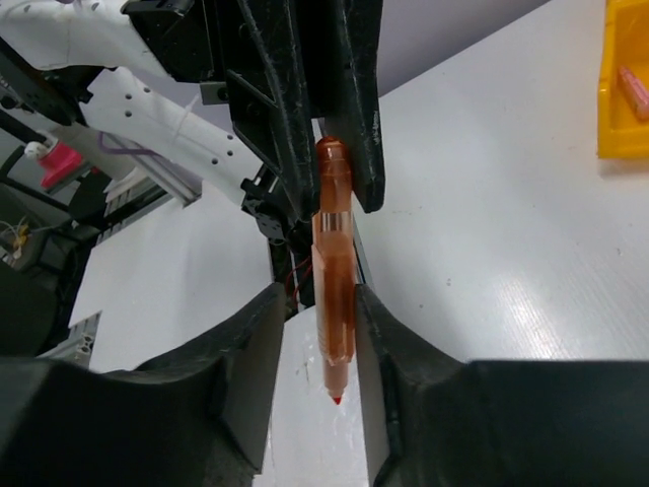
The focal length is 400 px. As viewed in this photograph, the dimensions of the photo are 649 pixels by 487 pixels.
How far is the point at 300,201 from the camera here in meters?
0.12

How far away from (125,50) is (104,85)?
0.13 metres

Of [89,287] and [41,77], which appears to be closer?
[41,77]

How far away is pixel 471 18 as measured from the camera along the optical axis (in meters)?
0.66

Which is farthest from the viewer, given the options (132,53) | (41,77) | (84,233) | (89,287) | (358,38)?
(84,233)

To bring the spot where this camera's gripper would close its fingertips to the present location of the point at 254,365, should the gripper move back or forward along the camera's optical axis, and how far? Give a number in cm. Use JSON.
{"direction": "back", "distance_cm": 5.3}

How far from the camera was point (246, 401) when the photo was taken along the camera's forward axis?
8.9 centimetres

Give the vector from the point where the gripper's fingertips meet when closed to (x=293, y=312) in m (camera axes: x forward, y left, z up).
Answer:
(0.373, 0.047, -0.076)

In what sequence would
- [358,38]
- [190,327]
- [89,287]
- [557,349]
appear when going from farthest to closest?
[89,287]
[190,327]
[557,349]
[358,38]

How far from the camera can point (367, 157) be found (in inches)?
4.68

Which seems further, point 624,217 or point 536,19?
point 536,19

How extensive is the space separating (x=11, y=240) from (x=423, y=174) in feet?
8.46

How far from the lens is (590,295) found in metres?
0.36

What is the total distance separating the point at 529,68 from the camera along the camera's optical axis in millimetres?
557

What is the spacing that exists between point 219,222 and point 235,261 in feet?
0.38

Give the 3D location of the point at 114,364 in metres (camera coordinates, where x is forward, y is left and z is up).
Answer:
(0.642, 0.357, -0.202)

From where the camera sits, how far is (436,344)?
0.41m

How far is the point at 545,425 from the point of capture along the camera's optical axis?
31 mm

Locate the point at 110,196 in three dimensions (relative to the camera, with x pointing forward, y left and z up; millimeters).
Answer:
(1022, 579, 115)

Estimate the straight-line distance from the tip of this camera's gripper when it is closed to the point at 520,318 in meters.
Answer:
0.30

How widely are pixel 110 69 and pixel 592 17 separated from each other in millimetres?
630

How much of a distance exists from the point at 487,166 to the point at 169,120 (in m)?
0.38

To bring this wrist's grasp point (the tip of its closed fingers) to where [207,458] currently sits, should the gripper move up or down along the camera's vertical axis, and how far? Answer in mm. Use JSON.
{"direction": "down", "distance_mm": 19}

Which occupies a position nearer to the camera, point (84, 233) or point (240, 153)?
point (240, 153)

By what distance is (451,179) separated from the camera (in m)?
0.52

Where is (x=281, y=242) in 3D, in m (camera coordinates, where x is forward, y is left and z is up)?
(0.604, 0.079, -0.004)

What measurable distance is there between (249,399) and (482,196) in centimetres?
44.4
